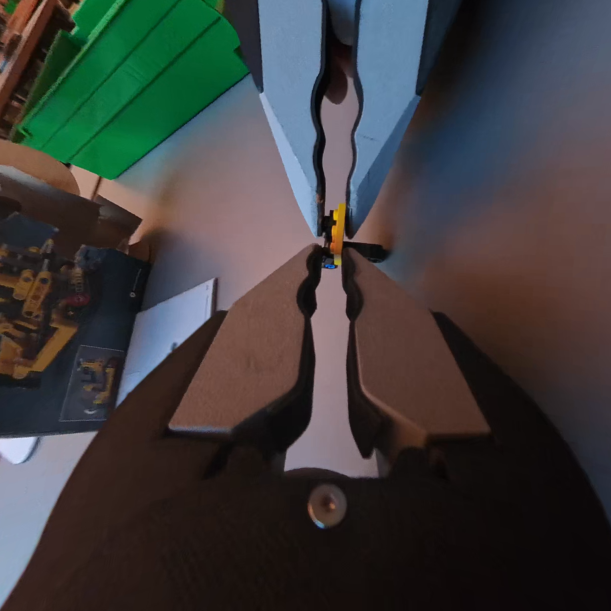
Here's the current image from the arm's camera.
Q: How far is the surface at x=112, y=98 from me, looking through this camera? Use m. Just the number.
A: 0.328
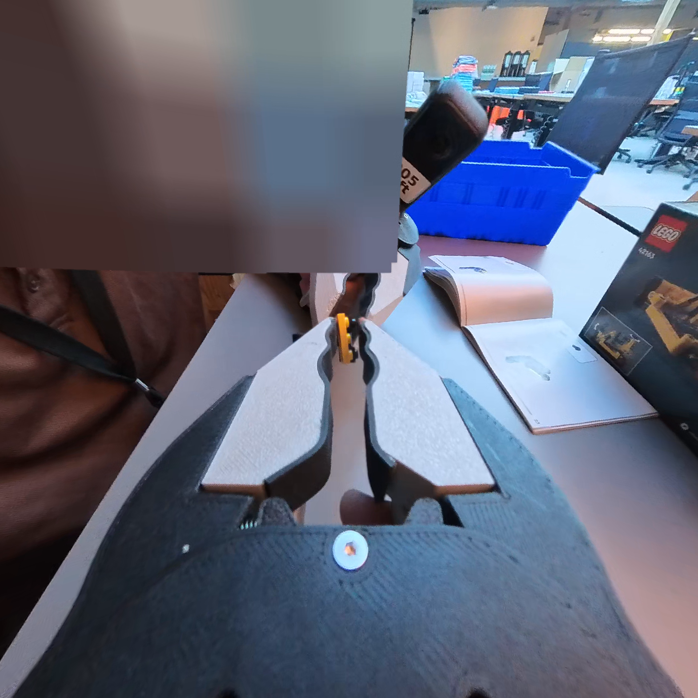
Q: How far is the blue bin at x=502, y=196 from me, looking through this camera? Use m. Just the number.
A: 0.396
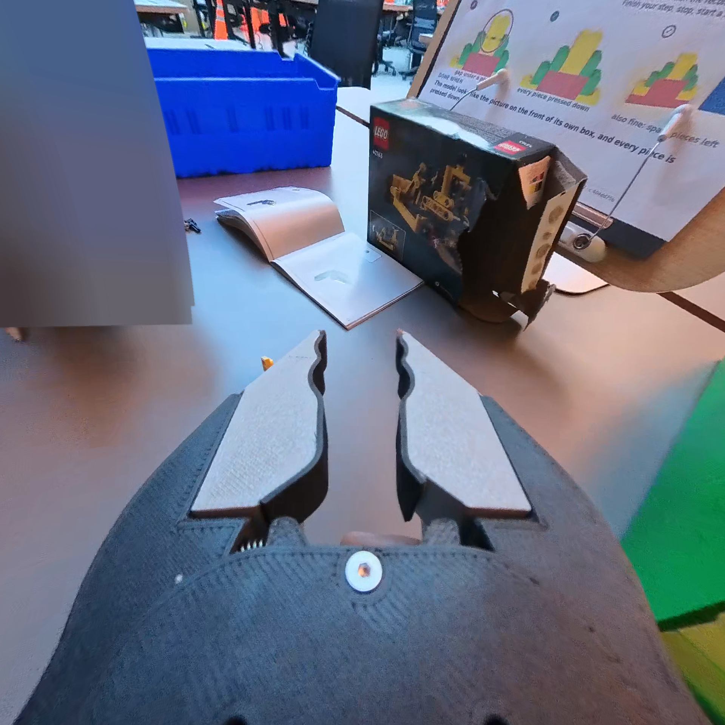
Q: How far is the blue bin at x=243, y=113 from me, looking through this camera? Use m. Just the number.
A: 0.379
